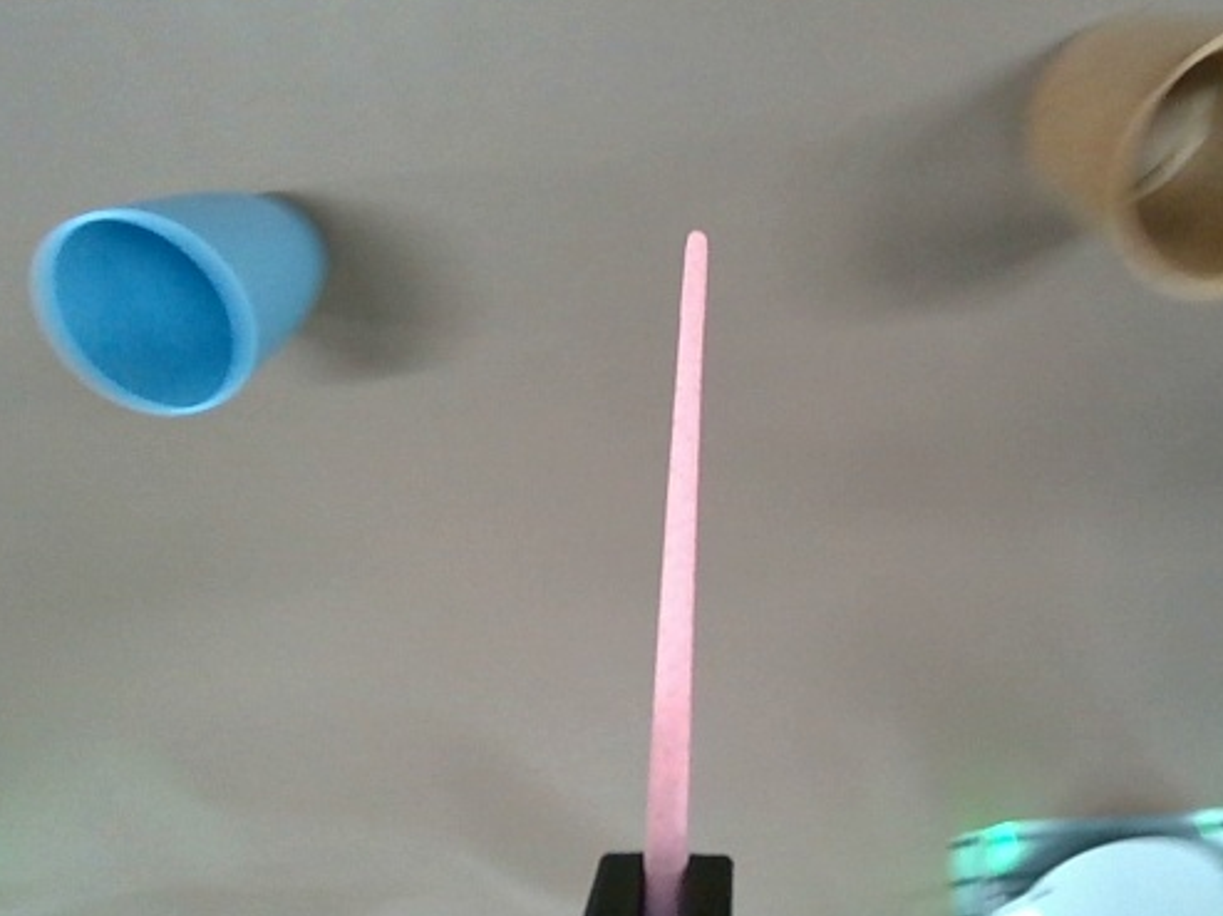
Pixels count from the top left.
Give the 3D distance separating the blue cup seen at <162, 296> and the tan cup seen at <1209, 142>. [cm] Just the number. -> 45.0
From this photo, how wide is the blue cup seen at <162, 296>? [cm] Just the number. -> 8.0
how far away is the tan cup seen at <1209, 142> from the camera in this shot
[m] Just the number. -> 0.391
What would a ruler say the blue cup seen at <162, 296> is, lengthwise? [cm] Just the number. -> 11.2
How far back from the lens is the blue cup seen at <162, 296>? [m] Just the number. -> 0.417
